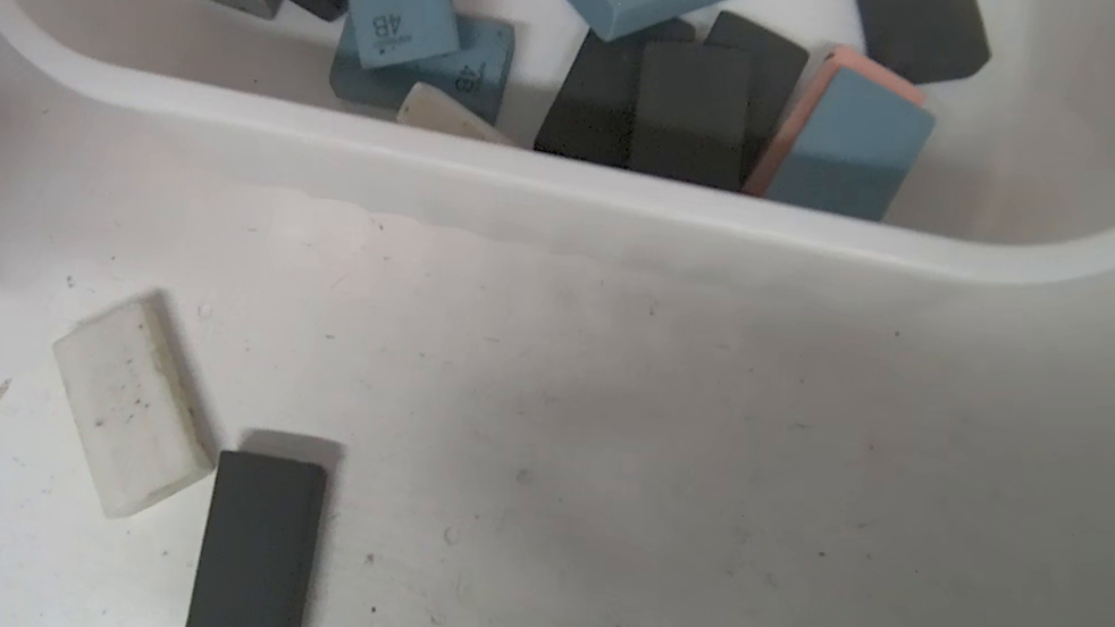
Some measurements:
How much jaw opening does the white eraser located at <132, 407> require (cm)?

3cm

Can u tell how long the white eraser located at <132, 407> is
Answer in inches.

2in

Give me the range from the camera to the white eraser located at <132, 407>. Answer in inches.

7in

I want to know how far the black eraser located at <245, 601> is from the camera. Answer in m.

0.17m

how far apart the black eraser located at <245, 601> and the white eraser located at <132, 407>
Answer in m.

0.05m

